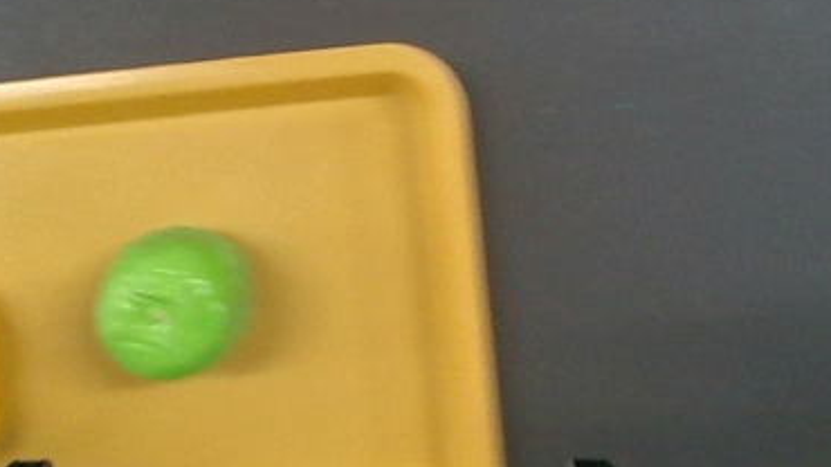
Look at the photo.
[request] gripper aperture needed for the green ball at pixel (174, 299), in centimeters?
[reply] 7.2
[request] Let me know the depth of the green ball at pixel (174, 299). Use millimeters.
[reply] 402
